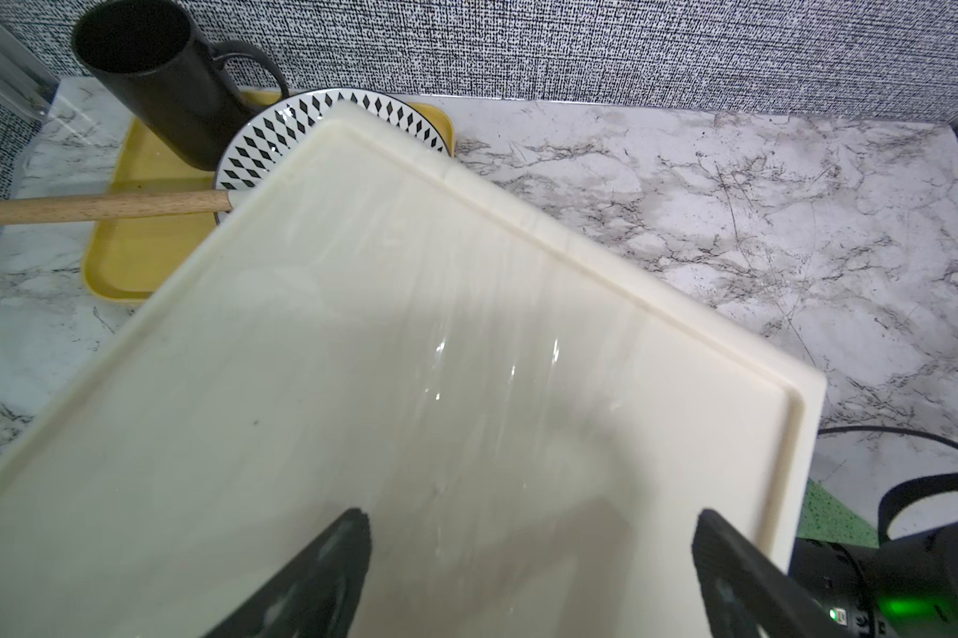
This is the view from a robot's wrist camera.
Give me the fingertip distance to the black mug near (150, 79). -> 38.8 cm, roughly.
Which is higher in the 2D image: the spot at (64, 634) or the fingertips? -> In the 2D image, the fingertips appear higher than the spot at (64, 634).
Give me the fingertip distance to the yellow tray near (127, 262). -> 41.5 cm, roughly.
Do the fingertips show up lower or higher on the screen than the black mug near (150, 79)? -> In the image, the fingertips appear lower than the black mug near (150, 79).
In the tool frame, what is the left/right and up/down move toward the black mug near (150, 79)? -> The gripper should go 27.4 cm to the left and 11.9 cm up.
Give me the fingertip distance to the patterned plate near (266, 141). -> 39.3 cm, roughly.
